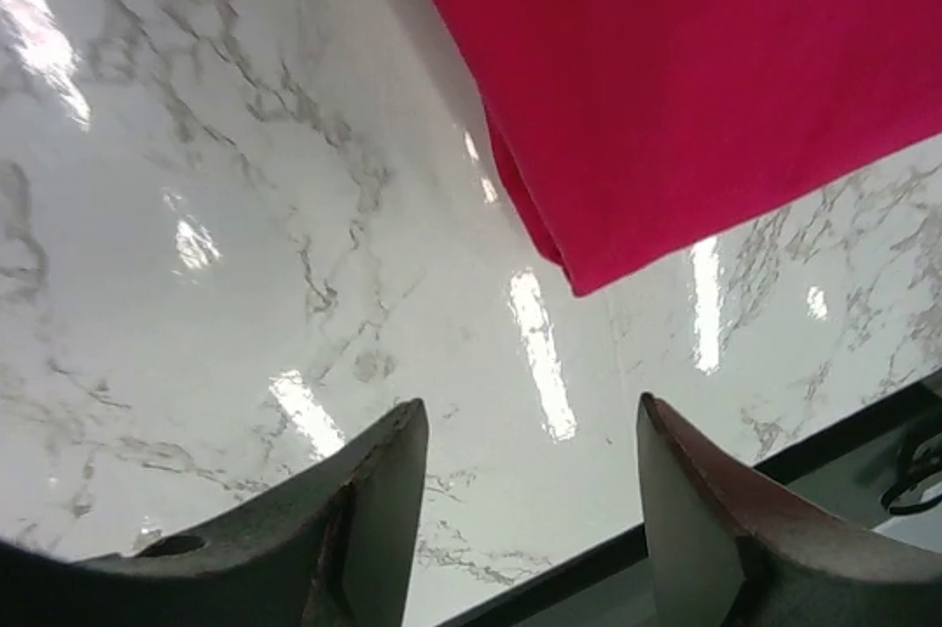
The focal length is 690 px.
(1) Find: distance between gripper tips and the pink fabric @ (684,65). Report lengths in m. Number only.
Solution: 0.087
